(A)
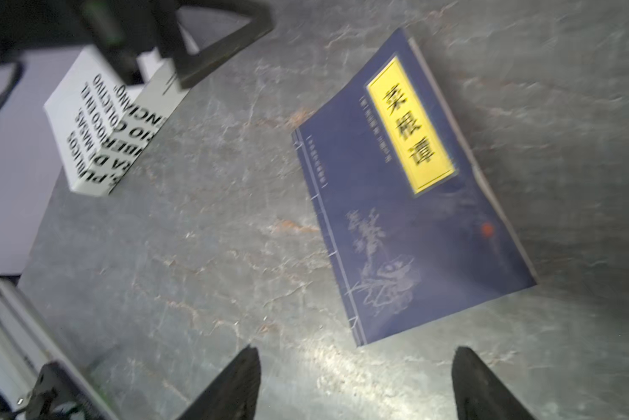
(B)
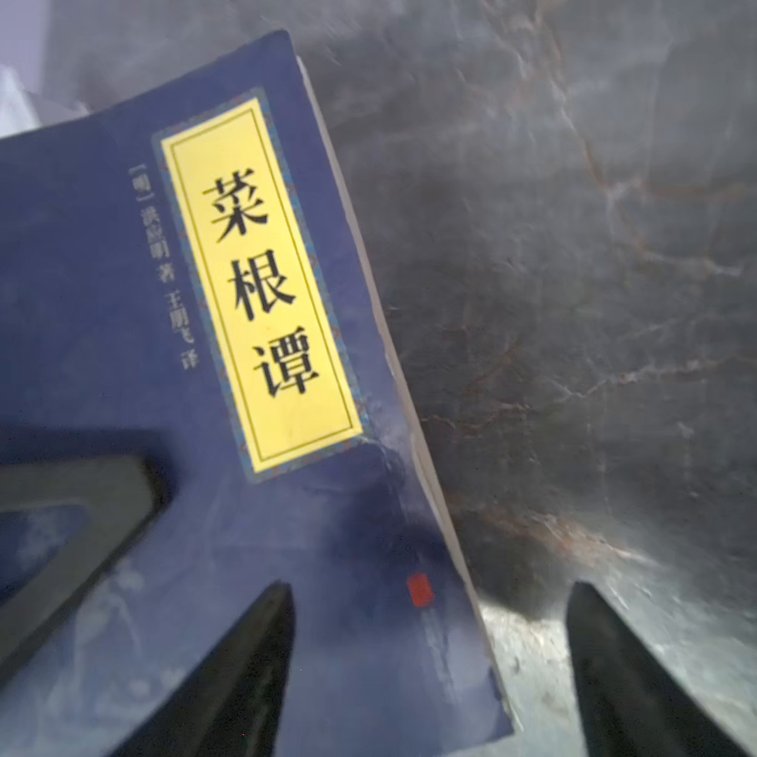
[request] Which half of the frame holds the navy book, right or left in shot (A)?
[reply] right
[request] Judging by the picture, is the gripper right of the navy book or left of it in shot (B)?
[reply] right
